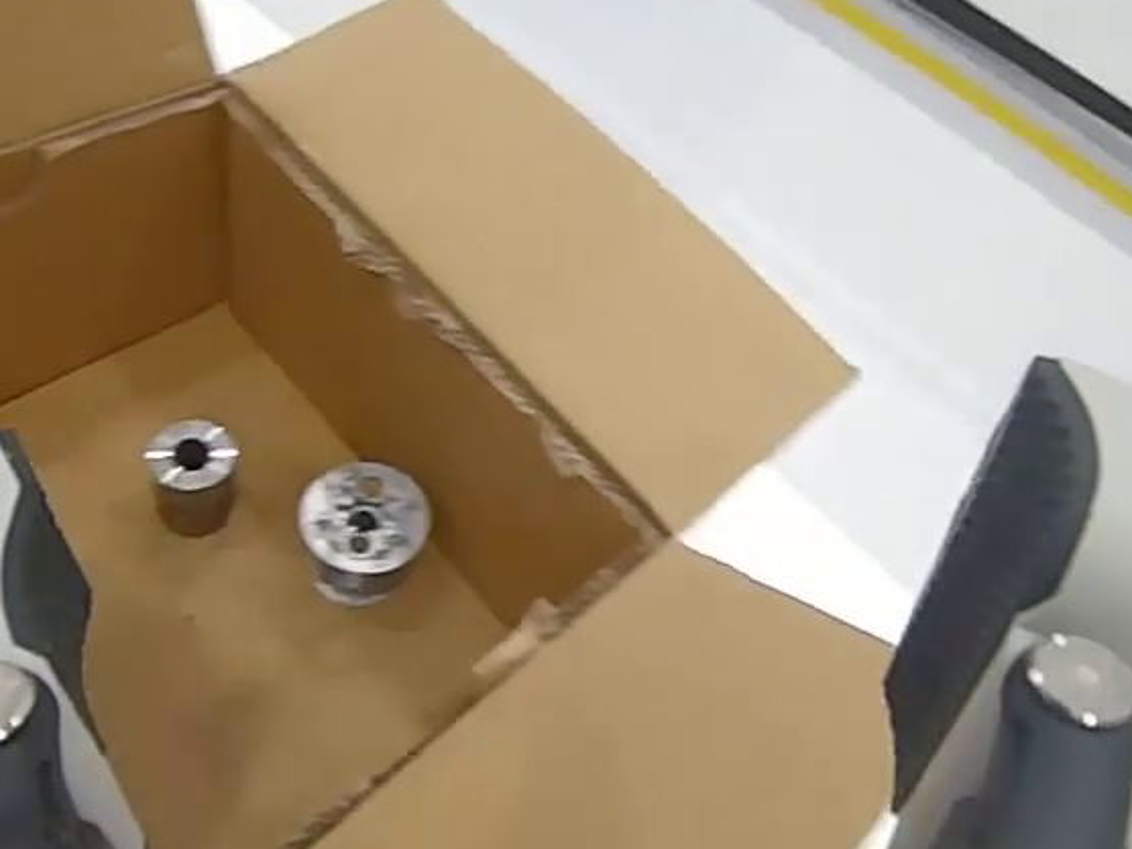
Question: To put the disc where the cylinder is, should it go right or left in the photo?
Answer: left

Question: Is the measured width of the disc above 3 cm? Reply YES or NO.
Answer: YES.

